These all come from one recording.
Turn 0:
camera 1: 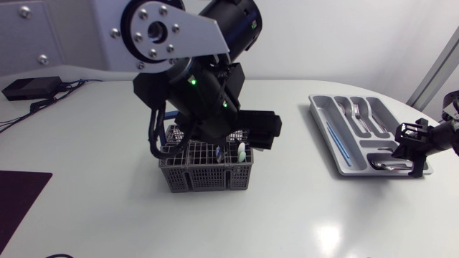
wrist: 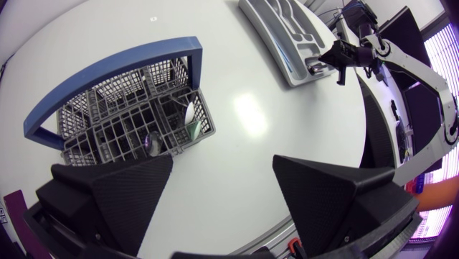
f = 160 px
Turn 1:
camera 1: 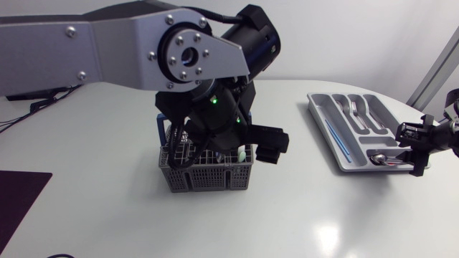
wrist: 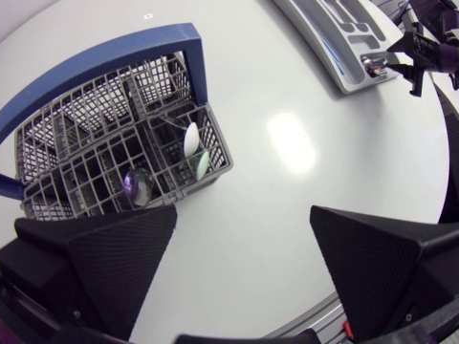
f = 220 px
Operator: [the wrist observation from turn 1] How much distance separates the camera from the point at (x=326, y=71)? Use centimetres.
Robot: 36.8 centimeters
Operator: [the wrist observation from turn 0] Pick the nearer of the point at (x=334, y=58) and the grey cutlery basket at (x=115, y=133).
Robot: the grey cutlery basket at (x=115, y=133)
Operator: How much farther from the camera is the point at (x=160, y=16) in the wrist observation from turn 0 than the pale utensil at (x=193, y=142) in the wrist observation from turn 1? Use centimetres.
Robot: 21.0 centimeters
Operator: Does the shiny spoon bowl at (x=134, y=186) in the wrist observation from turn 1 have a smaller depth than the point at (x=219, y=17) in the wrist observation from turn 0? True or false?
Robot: true
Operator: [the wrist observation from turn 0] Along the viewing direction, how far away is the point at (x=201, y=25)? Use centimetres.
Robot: 39.7 centimeters
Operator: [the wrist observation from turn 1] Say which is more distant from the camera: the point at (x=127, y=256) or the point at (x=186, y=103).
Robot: the point at (x=186, y=103)
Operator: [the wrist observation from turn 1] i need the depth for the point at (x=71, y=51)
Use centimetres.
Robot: 29.7 centimeters
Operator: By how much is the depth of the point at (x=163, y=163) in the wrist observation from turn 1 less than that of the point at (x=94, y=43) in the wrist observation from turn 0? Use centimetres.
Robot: 12.3 centimeters
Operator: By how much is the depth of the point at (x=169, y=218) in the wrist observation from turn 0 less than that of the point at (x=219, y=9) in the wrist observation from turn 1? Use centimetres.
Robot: 9.5 centimeters
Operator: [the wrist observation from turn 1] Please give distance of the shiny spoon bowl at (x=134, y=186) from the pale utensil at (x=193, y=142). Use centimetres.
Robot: 5.7 centimeters
